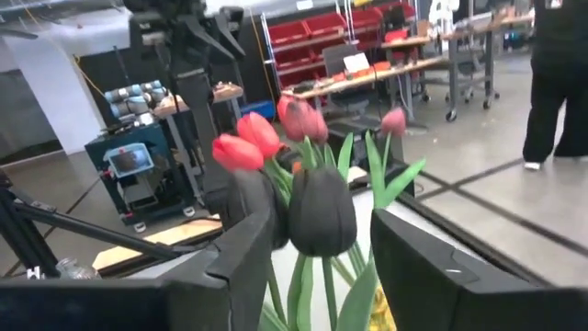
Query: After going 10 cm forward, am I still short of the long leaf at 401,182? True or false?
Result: True
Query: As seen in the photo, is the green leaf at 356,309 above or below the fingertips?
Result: Below
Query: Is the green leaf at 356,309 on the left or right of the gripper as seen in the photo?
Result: Right
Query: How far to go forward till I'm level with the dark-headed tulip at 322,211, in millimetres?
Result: 23 mm
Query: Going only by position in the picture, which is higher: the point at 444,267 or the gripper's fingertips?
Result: The gripper's fingertips
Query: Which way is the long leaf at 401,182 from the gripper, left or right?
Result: Right
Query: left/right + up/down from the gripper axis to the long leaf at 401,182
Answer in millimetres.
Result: 118 mm right; 89 mm down
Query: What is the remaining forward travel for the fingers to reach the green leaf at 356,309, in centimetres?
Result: 0.9 cm
